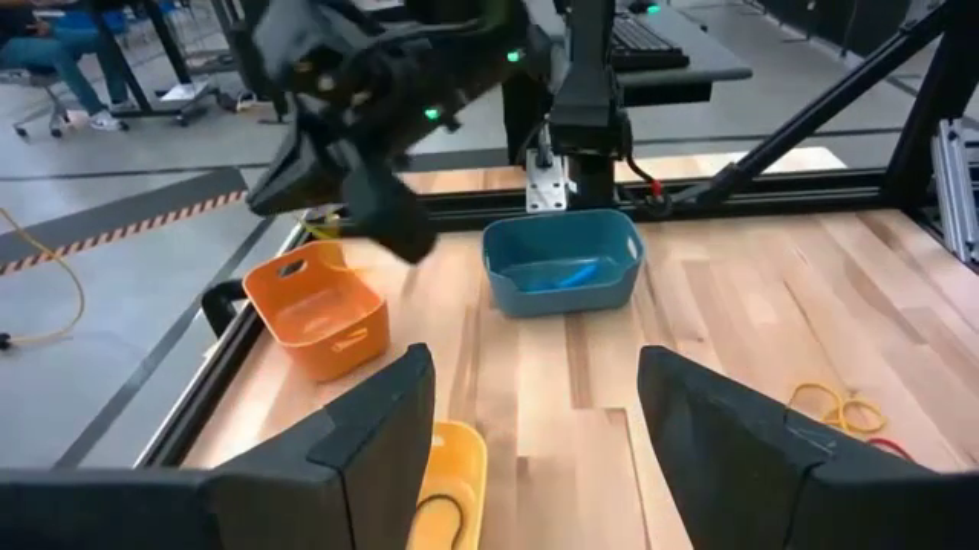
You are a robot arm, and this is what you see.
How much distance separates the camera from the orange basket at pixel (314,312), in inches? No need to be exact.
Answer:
21 in
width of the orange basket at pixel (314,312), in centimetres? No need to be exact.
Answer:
10 cm
